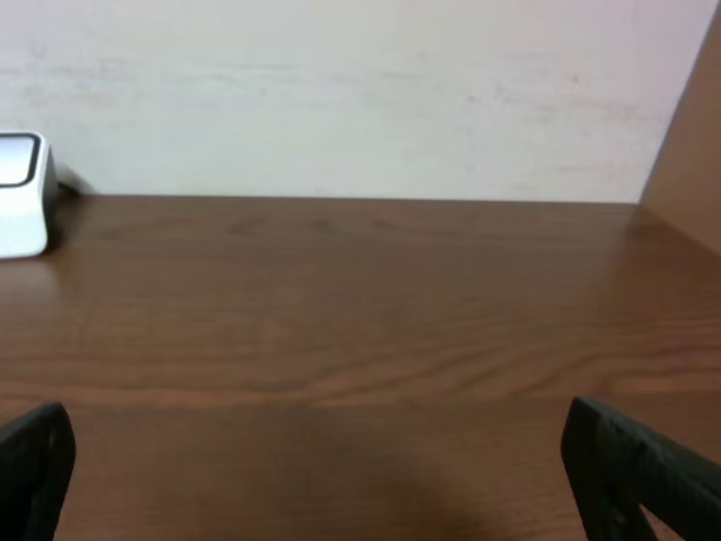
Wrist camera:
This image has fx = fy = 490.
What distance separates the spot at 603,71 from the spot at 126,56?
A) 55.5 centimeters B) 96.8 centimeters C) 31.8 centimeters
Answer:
A
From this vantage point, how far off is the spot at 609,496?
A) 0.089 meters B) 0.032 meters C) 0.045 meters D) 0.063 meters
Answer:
A
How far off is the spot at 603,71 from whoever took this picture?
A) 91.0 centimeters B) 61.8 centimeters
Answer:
B
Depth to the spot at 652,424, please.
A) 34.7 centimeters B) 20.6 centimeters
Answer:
A
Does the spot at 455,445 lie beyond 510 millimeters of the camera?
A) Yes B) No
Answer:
B
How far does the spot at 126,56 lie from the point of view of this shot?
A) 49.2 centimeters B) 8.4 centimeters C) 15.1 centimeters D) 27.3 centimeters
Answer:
A
